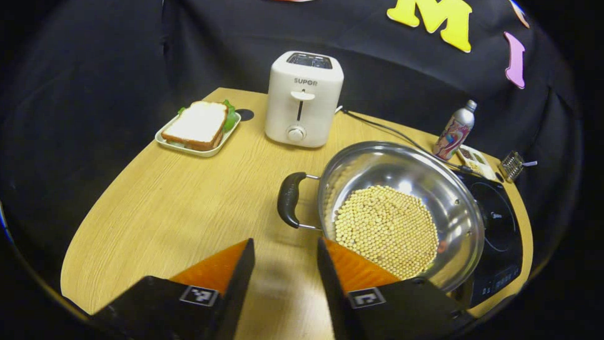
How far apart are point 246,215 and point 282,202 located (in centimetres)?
8.4

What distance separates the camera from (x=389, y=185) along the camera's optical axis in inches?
12.40

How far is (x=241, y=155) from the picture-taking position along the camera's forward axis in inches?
12.65

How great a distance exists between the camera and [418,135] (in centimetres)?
48.9

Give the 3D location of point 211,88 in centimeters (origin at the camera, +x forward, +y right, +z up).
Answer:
(55.8, -29.9, 30.2)

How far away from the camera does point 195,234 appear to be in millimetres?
210

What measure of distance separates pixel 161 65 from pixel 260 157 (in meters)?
0.495

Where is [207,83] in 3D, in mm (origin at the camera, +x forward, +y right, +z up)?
(541, -305, 317)

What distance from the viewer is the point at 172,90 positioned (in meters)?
0.501

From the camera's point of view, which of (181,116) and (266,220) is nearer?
(266,220)

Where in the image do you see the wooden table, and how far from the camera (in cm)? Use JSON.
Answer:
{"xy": [176, 224], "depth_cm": 21.1}

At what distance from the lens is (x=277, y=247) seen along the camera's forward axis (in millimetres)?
222

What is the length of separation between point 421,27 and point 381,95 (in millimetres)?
317

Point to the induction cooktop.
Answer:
(494, 230)

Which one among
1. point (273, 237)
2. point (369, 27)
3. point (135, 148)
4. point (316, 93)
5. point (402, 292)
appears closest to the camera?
point (402, 292)

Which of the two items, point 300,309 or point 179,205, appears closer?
point 300,309

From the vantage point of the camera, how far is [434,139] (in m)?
0.491

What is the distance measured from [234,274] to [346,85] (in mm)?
607

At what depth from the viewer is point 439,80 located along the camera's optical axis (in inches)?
19.44
